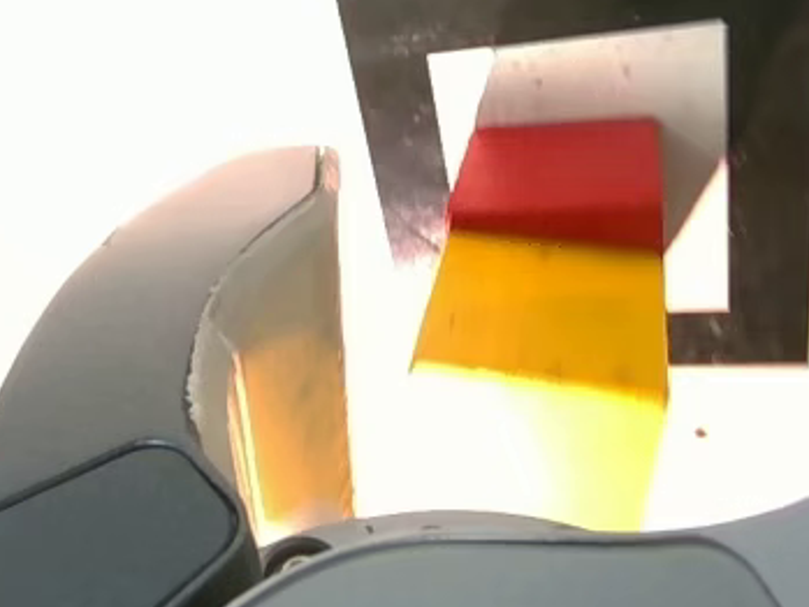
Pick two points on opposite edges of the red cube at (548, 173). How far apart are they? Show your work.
Actual span ~ 4.2 cm
Edges: (462, 164), (665, 187)
Span in the image = sqrt((665 - 462)**2 + (187 - 164)**2) = 204 px
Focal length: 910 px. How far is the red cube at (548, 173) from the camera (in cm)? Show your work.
Distance = focal length * actual span / span in the image = 910 * 4.2 / 204 = 18.7 cm
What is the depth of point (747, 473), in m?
0.236
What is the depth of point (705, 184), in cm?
19.8
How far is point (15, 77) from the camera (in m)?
0.232
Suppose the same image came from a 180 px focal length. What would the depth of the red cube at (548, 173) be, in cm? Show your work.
Distance = focal length * actual span / span in the image = 180 * 4.2 / 204 = 3.7 cm
